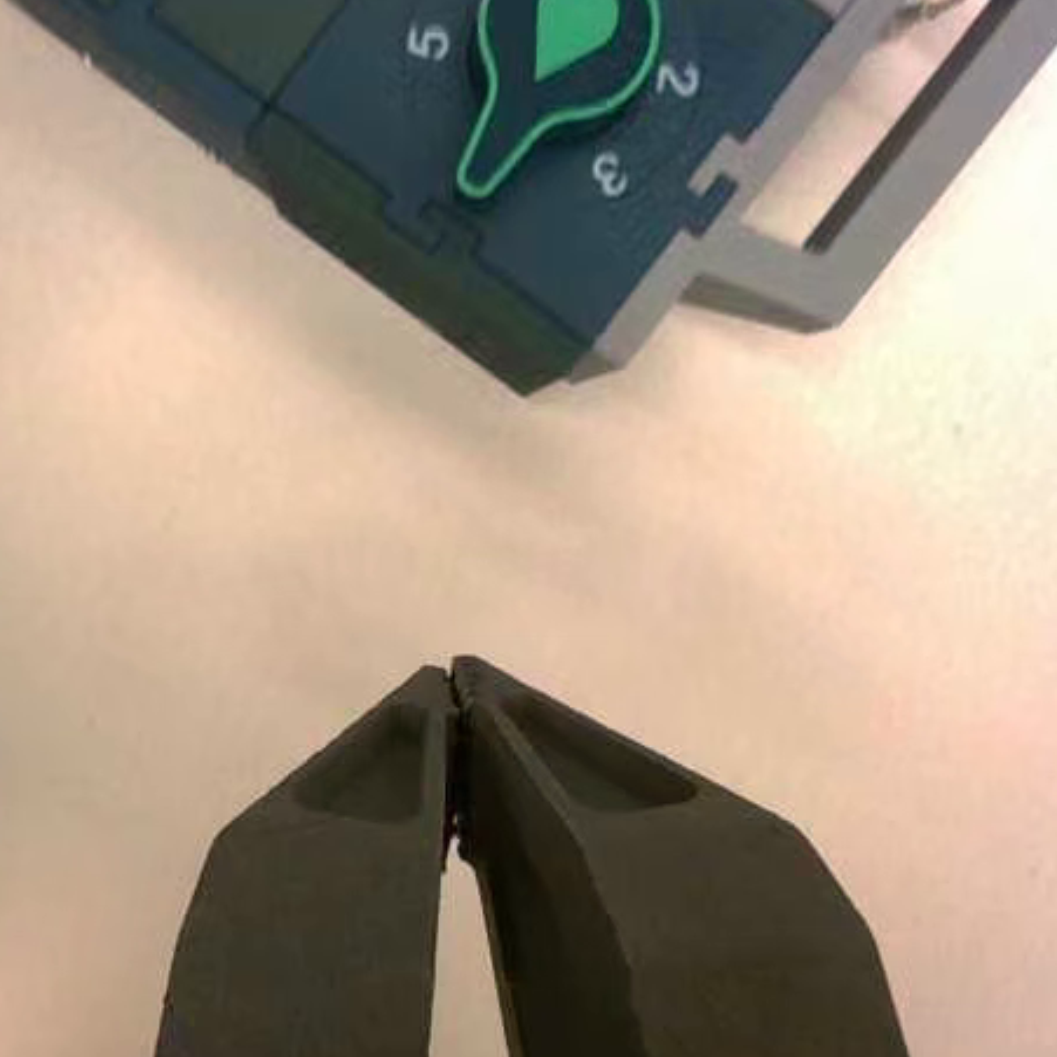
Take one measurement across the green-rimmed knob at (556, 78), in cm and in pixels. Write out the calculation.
True size: about 3.6 cm
Edges: (485, 69), (638, 89)
Apparent size = sqrt((638 - 485)^2 + (89 - 69)^2) = 154 px
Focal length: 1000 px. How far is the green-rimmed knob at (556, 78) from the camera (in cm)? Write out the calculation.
Distance = focal length * true size / apparent size = 1000 * 3.6 / 154 = 23.4 cm
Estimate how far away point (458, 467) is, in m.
0.34
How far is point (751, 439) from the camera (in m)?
0.34
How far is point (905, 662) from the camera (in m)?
0.34
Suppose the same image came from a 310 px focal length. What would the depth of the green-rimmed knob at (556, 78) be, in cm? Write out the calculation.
Distance = focal length * true size / apparent size = 310 * 3.6 / 154 = 7.2 cm
